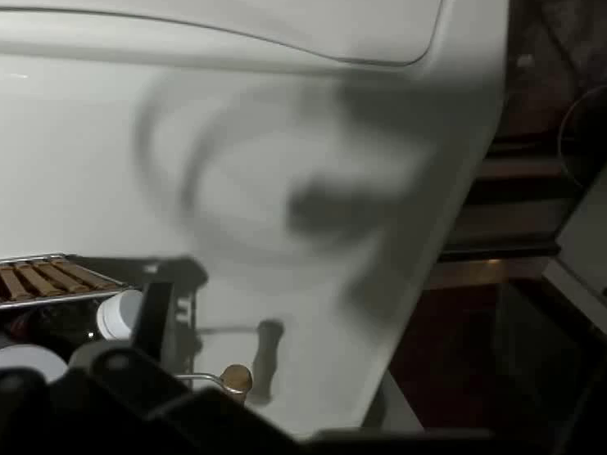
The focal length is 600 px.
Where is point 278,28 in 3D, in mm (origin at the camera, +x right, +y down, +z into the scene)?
(-18, -135, 407)

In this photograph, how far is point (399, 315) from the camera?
2.095ft

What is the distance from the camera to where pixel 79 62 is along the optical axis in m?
0.37

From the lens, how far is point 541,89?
55.12 inches

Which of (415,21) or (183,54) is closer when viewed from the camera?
(183,54)

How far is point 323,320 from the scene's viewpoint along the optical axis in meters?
0.60

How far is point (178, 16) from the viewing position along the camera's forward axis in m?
0.38

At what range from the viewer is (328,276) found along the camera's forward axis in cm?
56.8

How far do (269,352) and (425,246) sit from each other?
183 mm

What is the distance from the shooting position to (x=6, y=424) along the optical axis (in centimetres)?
9.2

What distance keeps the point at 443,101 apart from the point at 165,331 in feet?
1.32

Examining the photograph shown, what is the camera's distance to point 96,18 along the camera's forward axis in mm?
360

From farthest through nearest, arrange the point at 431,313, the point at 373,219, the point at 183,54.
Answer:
the point at 431,313, the point at 373,219, the point at 183,54

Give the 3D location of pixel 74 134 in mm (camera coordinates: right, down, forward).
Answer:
(-158, -64, 399)

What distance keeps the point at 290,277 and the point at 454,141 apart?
7.18 inches

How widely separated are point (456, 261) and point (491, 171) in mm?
230

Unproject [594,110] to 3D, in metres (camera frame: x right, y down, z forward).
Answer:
(0.654, -0.266, 1.472)

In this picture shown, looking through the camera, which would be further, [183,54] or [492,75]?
[492,75]

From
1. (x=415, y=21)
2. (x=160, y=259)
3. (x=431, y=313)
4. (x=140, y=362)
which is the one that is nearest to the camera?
(x=140, y=362)

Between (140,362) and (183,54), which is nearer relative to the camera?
(140,362)

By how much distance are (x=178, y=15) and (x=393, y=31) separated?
0.511 feet

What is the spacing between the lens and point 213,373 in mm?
596

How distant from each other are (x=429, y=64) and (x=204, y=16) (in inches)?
7.02
